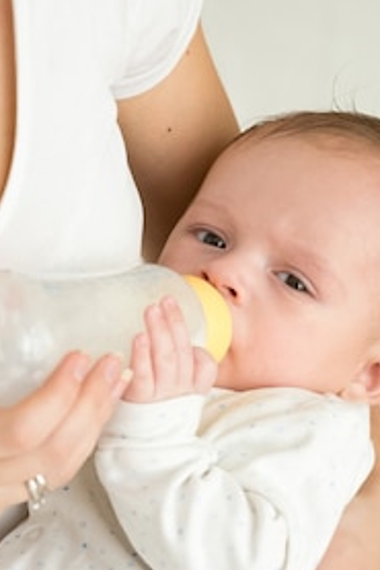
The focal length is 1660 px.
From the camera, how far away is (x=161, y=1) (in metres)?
1.22

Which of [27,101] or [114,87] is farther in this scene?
[114,87]

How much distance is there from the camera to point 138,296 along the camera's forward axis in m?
1.01

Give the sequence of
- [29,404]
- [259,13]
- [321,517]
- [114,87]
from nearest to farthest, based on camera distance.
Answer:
[29,404], [321,517], [114,87], [259,13]

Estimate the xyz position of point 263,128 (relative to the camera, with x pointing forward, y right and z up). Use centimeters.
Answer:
(124, 5, 12)

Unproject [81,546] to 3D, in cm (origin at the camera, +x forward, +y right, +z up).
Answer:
(109, -7, -17)

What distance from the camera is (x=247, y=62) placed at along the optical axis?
188cm

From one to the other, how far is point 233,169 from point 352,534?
0.91ft

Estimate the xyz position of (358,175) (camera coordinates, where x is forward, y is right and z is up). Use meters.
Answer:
(1.18, 0.12, 0.08)

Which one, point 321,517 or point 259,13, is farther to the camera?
point 259,13

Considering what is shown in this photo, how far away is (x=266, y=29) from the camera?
6.27 feet

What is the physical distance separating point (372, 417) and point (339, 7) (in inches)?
29.6

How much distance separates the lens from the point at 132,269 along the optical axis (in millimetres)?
1048

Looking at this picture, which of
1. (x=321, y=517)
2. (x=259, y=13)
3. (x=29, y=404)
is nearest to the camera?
(x=29, y=404)

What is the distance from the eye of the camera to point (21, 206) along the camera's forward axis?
1054 mm

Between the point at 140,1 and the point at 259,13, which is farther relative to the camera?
the point at 259,13

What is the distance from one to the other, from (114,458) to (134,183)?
1.11 feet

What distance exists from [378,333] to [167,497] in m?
0.25

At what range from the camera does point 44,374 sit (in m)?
0.93

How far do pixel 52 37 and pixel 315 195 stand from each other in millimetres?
215

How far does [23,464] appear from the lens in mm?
901

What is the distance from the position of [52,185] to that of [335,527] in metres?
0.31

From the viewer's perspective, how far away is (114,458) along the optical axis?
3.31 feet
